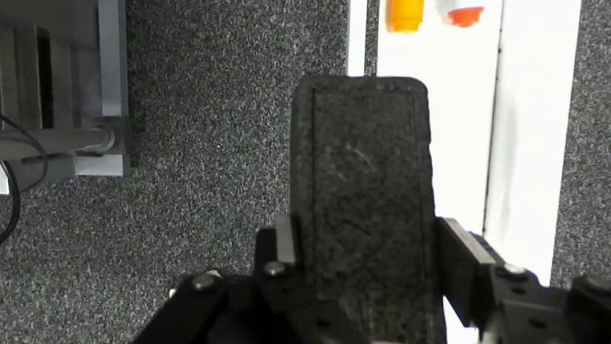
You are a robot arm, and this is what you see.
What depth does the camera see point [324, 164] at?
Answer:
It's about 16.4 cm away.
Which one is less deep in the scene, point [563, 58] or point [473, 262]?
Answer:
The nearer one is point [473, 262].
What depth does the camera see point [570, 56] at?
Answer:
That's 23.7 cm.
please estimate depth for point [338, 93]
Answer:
Depth: 17.1 cm.
